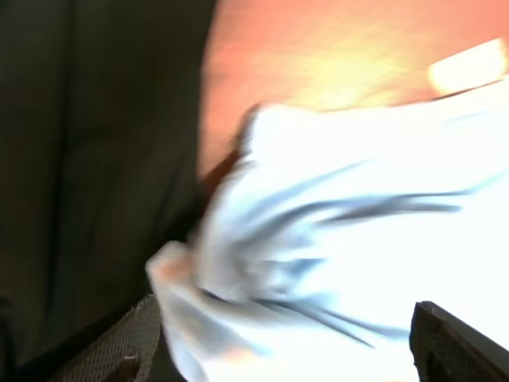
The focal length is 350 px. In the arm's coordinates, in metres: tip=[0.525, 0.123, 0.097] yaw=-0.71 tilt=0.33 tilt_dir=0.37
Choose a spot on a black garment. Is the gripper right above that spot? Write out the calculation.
Black garment: at (74, 68)
Where the gripper would land: (258, 228)
Offset right in the image ≈ -0.081 m
Offset up in the image ≈ 0.076 m
Image right, in the arm's axes = (cos(yaw), sin(yaw)) = (cos(-0.71), sin(-0.71)) = (0.758, -0.652)
Image up, in the arm's axes = (-sin(yaw), cos(yaw)) = (0.652, 0.758)
Move = offset right × image right + offset up × image up = -0.081 × (0.758, -0.652) + 0.076 × (0.652, 0.758) = (-0.012, 0.110) m
New position = tip + move = (0.525, 0.123) + (-0.012, 0.110) = (0.513, 0.233) m
Distance to move = √((-0.012)² + 0.110²) = 0.111 m
Lined up (within 0.02 m)? 0.111 ≥ 0.02, so no
